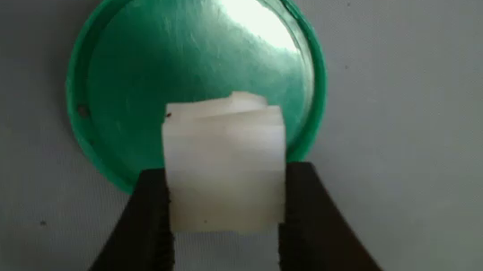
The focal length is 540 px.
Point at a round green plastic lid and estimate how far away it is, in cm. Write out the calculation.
Location: (188, 31)
Edge pixels: (66, 93), (318, 46)
Size in pixels = sqrt((318 - 66)**2 + (93 - 46)**2) = 256 px
Physical size ~ 8.8 cm
Depth = focal length * physical size / size in pixels = 540 * 8.8 / 256 = 18.6 cm
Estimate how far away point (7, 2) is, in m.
0.181
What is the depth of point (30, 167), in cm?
19.5
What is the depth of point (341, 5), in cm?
18.9
